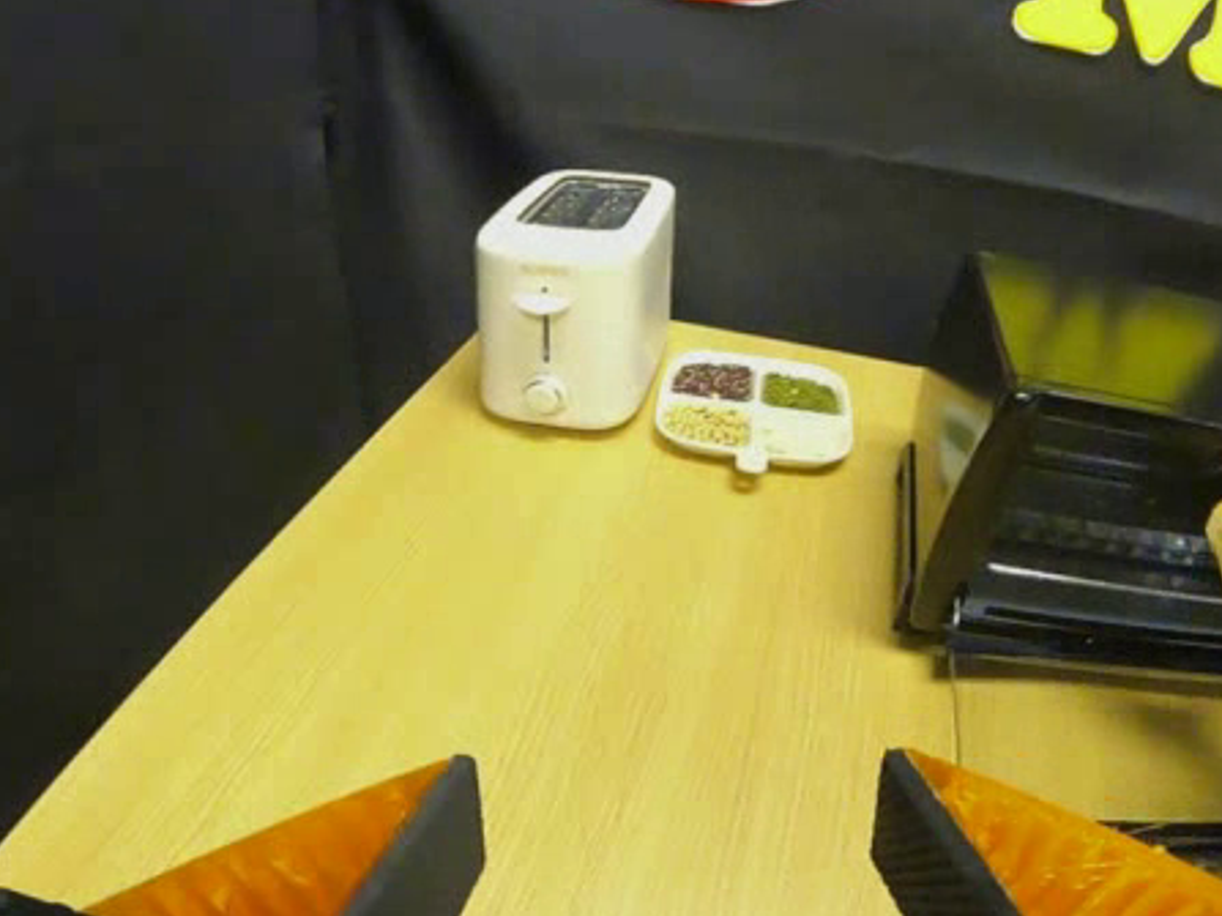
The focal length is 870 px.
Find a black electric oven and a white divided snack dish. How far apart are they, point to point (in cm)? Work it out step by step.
Black electric oven: pixel (1149, 496), depth ≈ 52.9 cm
White divided snack dish: pixel (758, 403), depth ≈ 66.8 cm
Gap across the image ≈ 26.6 cm
Depth gap = 66.8 − 52.9 = 13.9 cm
Total distance = √(gap across the image² + depth gap²) = √(26.6² + 13.9²) = 30.0 cm
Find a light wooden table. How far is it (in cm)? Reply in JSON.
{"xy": [572, 772], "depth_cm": 37.4}
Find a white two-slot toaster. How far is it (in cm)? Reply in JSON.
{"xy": [572, 258], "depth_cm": 54.3}
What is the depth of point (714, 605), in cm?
48.6
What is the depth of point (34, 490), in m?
0.592
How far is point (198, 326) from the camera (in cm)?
70.7
